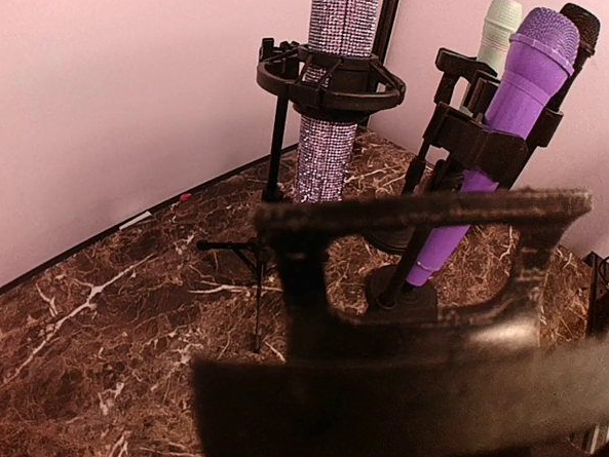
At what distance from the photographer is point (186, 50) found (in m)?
0.457

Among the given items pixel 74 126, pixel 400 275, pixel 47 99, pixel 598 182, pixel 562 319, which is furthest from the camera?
pixel 598 182

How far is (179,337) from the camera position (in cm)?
39.1

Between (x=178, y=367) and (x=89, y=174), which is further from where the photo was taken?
(x=89, y=174)

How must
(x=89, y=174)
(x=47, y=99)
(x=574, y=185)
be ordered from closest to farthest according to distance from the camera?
(x=47, y=99) < (x=89, y=174) < (x=574, y=185)

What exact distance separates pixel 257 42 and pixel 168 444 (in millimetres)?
611

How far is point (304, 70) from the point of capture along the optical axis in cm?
19.5

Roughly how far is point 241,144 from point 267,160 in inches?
2.73

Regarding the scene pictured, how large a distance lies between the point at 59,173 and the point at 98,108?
0.342 feet

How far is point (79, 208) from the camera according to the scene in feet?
1.487

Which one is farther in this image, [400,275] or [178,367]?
[178,367]

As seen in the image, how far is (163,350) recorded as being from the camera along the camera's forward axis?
373 mm

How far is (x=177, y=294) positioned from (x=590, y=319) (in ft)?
2.364

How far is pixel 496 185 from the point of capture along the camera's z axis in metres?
0.220

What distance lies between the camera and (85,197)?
453 mm

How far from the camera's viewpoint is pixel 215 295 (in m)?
0.447

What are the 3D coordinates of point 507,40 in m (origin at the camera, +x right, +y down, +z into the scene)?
(0.250, -0.228, 0.339)

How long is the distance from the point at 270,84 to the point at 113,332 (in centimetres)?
35.1

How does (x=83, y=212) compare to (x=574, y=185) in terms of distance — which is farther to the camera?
(x=574, y=185)

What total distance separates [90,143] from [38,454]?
1.305 ft

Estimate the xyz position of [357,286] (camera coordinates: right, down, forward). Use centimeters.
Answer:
(7.6, 8.2, 49.7)

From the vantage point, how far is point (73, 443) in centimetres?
26.5

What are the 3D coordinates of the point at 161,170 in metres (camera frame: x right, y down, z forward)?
(-0.237, -0.096, 0.548)
